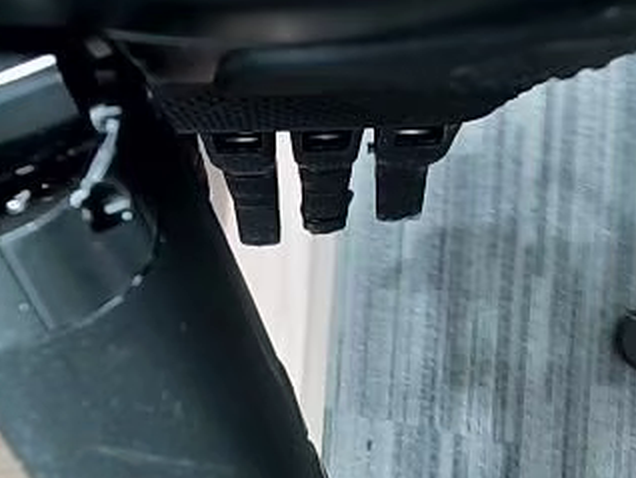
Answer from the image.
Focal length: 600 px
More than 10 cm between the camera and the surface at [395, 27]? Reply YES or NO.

NO

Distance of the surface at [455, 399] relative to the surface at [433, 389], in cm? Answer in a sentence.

The 3D distance between the surface at [433, 389] and the surface at [455, 399] comes to 2.4 cm.

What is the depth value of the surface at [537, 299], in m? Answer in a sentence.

Seen from the camera, the surface at [537, 299] lies at a depth of 0.633 m.

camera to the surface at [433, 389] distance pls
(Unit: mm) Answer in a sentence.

The z-distance from the camera to the surface at [433, 389] is 655 mm.

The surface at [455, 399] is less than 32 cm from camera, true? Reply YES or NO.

NO

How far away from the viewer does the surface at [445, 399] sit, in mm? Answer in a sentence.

The z-distance from the camera to the surface at [445, 399] is 649 mm.

